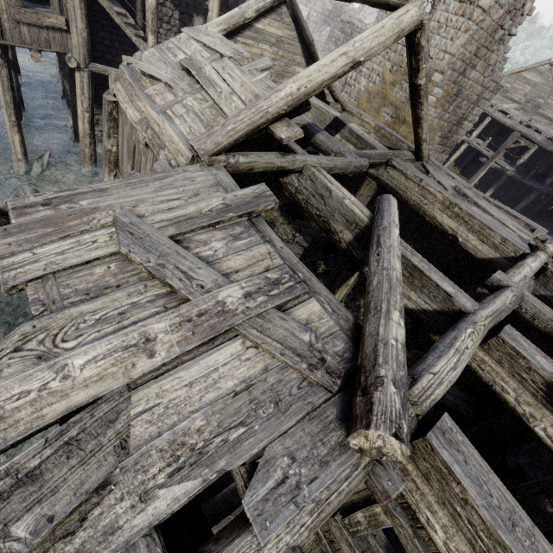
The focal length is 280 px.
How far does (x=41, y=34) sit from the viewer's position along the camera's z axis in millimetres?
9109

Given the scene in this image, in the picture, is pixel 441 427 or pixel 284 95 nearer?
pixel 441 427

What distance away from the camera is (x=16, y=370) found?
2258 mm

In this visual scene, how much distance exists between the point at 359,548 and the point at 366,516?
0.68 m

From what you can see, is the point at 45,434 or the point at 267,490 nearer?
the point at 267,490

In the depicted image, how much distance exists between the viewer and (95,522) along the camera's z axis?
185cm

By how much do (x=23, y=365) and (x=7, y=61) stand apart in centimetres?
1243

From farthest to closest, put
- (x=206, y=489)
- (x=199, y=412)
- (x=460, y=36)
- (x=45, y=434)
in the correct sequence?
(x=460, y=36), (x=45, y=434), (x=206, y=489), (x=199, y=412)

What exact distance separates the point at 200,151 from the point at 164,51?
4.44 m

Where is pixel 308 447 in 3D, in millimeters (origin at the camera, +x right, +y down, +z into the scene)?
(271, 1428, 2314)

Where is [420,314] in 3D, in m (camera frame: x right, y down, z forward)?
(2.49, 0.67, 4.79)

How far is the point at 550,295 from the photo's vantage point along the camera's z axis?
648 cm

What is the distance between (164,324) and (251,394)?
1064 millimetres

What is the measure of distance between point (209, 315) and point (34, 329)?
60.5 inches

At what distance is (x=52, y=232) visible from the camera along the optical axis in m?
3.27

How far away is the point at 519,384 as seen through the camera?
400 cm

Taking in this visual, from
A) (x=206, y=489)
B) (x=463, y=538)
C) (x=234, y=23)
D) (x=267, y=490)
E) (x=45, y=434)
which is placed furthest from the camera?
(x=234, y=23)

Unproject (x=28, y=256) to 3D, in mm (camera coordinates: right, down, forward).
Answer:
(-2703, -222, 3020)

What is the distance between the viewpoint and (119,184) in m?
4.00

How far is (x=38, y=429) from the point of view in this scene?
2.09 m

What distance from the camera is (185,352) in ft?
8.57

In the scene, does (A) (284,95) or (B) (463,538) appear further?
(A) (284,95)

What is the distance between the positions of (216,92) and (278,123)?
5.15ft
